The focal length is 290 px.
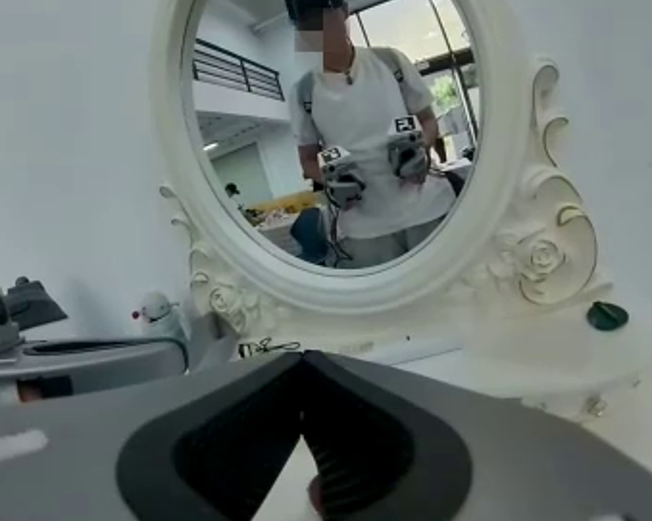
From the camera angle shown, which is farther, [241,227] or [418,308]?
[241,227]

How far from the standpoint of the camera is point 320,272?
0.474 meters

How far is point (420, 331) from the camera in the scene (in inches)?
15.94

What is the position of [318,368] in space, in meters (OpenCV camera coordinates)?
(-0.002, 0.038, 0.100)

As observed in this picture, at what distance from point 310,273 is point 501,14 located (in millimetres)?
440

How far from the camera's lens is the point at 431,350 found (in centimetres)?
37.8

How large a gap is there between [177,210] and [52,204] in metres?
0.559

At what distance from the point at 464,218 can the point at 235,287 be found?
38.1 cm

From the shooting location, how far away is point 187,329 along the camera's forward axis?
58.6cm

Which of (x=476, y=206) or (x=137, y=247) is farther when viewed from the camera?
(x=137, y=247)

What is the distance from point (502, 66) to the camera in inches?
10.19

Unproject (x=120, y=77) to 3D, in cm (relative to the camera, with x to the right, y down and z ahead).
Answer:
(-39.1, -33.6, 40.6)

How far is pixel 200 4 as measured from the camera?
33.7 cm

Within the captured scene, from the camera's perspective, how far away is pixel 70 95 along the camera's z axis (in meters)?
0.465

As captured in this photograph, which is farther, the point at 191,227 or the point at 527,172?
the point at 191,227

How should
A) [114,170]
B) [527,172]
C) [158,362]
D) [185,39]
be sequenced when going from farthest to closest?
[114,170] → [185,39] → [527,172] → [158,362]

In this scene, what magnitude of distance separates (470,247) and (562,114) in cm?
19.8

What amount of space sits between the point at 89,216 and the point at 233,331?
475mm

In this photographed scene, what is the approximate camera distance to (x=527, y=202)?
31.7 centimetres

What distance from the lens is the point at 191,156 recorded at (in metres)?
0.442

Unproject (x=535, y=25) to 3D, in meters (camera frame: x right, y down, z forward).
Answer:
(0.250, -0.257, 0.230)

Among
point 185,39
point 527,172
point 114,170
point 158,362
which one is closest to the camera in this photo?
point 158,362

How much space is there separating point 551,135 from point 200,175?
51.4 centimetres
